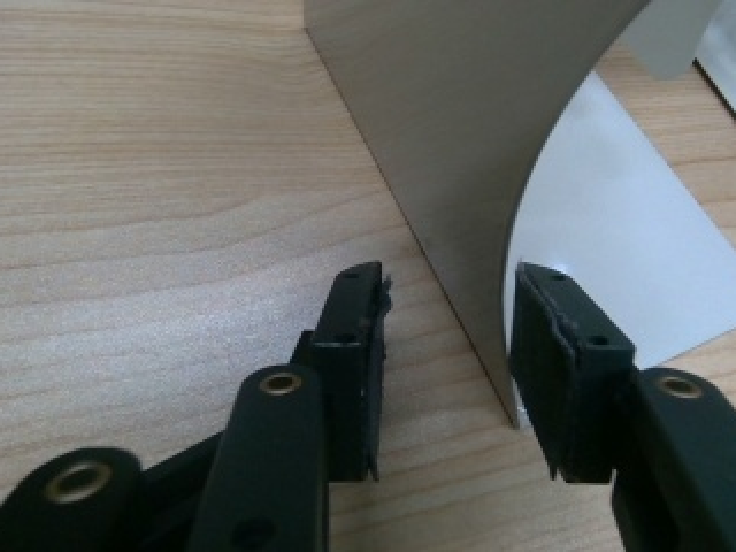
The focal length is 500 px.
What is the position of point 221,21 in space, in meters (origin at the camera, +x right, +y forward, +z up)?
(-0.045, 0.158, 0.079)

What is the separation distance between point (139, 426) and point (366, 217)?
69mm

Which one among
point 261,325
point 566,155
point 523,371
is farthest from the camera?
point 566,155

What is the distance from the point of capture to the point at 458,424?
0.11m

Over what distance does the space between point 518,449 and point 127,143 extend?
4.77 inches

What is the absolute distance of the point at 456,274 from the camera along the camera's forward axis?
107mm

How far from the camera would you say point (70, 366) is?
4.14 inches

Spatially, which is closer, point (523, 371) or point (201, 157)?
point (523, 371)

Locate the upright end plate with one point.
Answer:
[454, 139]

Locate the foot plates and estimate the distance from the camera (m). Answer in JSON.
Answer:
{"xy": [615, 231], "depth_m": 0.134}

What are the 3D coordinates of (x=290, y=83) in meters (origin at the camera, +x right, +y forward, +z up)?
(-0.022, 0.148, 0.056)

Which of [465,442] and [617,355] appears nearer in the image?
[617,355]

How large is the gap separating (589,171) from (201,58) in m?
0.12

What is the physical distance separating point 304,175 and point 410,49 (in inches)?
2.05

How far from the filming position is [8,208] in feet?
0.40

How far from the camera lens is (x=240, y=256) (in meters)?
0.12

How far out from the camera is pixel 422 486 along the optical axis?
0.10 m

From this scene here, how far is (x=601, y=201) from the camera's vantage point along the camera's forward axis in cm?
13.8

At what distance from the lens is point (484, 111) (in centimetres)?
7.4
